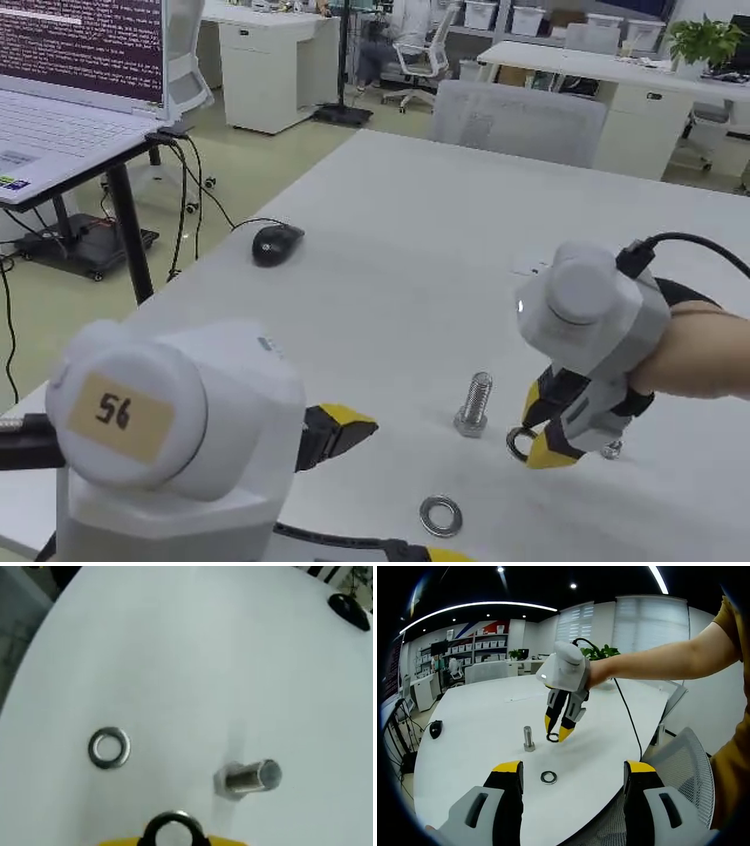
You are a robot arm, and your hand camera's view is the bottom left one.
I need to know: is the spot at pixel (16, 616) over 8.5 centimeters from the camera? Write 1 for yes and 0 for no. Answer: 1
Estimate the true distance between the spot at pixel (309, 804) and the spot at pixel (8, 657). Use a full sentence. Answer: The actual distance between the spot at pixel (309, 804) and the spot at pixel (8, 657) is close to 36.6 centimeters.
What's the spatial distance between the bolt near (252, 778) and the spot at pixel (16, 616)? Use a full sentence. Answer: As the crow flies, the bolt near (252, 778) to the spot at pixel (16, 616) is 29.4 centimeters.
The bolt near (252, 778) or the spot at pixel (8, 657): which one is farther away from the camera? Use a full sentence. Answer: Of the bolt near (252, 778) and the spot at pixel (8, 657), the one farther from the camera is the spot at pixel (8, 657).
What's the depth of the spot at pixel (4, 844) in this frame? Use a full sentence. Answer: In camera coordinates, the spot at pixel (4, 844) has a depth of 12.2 centimeters.
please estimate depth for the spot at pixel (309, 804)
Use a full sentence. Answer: Relative to the camera, the spot at pixel (309, 804) sits at a depth of 18.1 centimeters.
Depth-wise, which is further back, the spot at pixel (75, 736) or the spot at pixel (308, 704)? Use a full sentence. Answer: As for the spot at pixel (75, 736) and the spot at pixel (308, 704), the farther away is the spot at pixel (308, 704).
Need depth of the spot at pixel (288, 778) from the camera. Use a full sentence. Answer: The spot at pixel (288, 778) appears at a camera distance of 18.7 centimeters.
